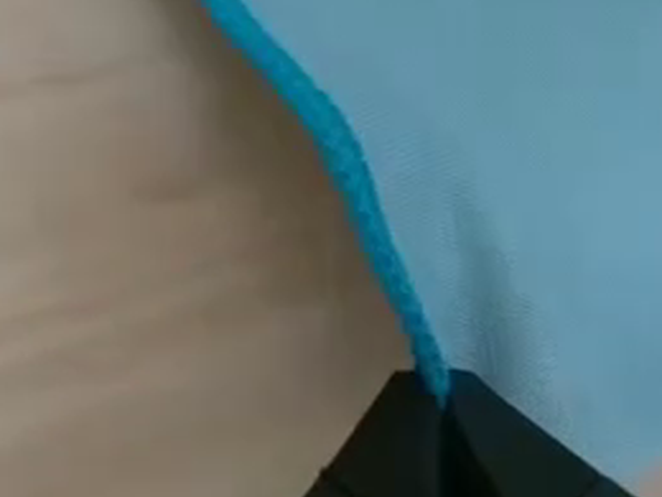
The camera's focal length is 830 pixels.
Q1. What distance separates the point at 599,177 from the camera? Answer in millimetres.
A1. around 134 millimetres

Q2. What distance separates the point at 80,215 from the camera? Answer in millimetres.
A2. around 120 millimetres

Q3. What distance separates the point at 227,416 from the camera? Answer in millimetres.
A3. around 128 millimetres

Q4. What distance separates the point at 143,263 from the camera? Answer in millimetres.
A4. around 122 millimetres

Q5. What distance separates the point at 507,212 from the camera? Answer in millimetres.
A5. around 131 millimetres

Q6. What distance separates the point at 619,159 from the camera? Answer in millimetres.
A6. around 135 millimetres

